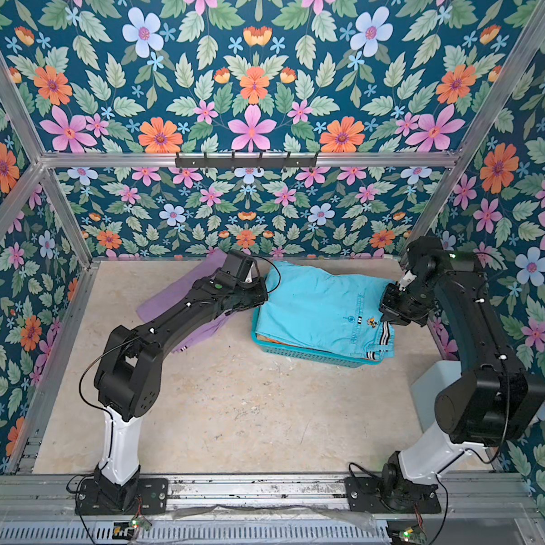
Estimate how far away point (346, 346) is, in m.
0.823
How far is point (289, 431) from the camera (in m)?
0.845
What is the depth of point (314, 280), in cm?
91.2
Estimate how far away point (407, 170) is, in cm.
99.8
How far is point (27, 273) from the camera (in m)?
0.937
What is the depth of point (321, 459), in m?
0.806
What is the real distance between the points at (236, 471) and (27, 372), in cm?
63.4
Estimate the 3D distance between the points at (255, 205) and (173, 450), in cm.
75.9
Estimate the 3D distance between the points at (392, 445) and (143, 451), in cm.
61.8
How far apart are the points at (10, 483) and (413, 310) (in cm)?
99.7
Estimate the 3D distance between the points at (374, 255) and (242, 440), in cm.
85.1
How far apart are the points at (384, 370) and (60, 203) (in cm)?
110.2
